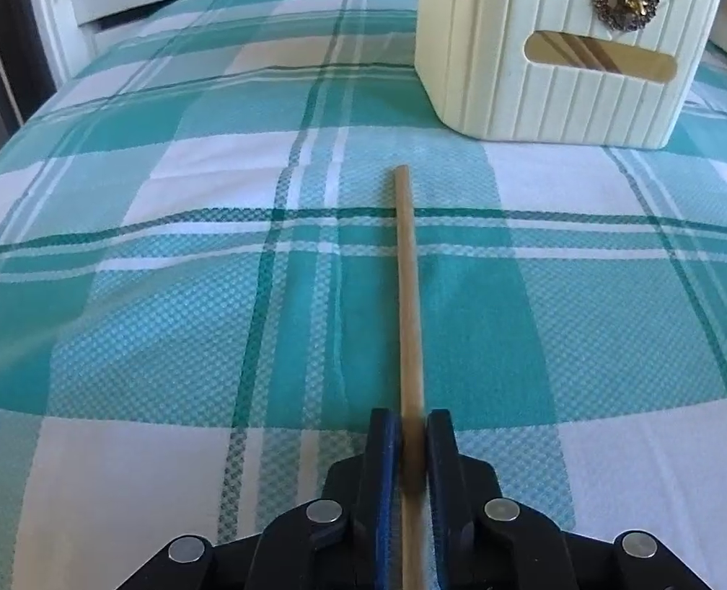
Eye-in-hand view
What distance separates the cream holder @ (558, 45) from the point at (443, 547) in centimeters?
22 cm
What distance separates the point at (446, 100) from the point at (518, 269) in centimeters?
11 cm
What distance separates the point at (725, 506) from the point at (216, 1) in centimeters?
68 cm
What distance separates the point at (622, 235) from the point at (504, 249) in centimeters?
6 cm
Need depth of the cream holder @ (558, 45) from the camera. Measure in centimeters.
18 cm
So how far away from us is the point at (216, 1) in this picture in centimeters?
48 cm
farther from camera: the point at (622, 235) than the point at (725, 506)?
yes
